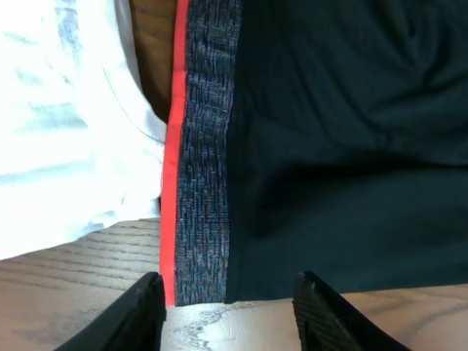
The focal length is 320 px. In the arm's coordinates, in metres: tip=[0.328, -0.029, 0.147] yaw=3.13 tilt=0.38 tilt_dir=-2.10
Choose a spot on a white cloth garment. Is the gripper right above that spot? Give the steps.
White cloth garment: at (40, 130)
Where the gripper would land: (191, 198)
Error right in the image ≈ -0.085 m
Error up in the image ≈ 0.048 m
Image right, in the arm's axes = (cos(yaw), sin(yaw)) = (cos(3.13), sin(3.13)) = (-1.000, 0.012)
Image up, in the arm's axes = (-sin(yaw), cos(yaw)) = (-0.012, -1.000)
Move = error right · image right + error up · image up = -0.085 · (-1.000, 0.012) + 0.048 · (-0.012, -1.000) = (0.084, -0.049) m
Goal = tip + move = (0.328, -0.029) + (0.084, -0.049) = (0.412, -0.078) m
Distance to move = √(0.084² + (-0.049)²) = 0.097 m
Lined up (within 0.02 m)? 0.097 ≥ 0.02, so no
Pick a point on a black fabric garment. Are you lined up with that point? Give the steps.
Black fabric garment: at (382, 156)
Where the gripper would land: (191, 198)
Error right in the image ≈ 0.167 m
Error up in the image ≈ 0.028 m
Image right, in the arm's axes = (cos(yaw), sin(yaw)) = (cos(3.13), sin(3.13)) = (-1.000, 0.012)
Image up, in the arm's axes = (-sin(yaw), cos(yaw)) = (-0.012, -1.000)
Move = error right · image right + error up · image up = 0.167 · (-1.000, 0.012) + 0.028 · (-0.012, -1.000) = (-0.167, -0.026) m
Goal = tip + move = (0.328, -0.029) + (-0.167, -0.026) = (0.161, -0.055) m
Distance to move = √((-0.167)² + (-0.026)²) = 0.169 m
Lined up (within 0.02 m)? 0.169 ≥ 0.02, so no
